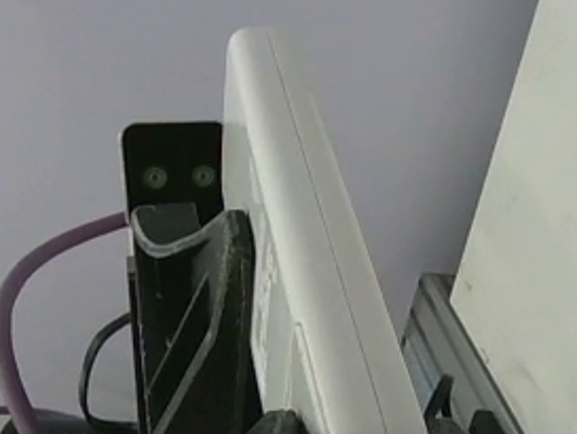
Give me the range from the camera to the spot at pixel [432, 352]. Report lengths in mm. 671 mm
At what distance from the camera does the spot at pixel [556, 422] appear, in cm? 45.5 cm
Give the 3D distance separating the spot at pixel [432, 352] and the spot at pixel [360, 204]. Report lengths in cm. 13.5 cm
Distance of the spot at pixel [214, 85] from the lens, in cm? 64.1 cm
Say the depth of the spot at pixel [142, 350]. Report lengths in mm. 262 mm
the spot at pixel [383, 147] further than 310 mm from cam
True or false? True
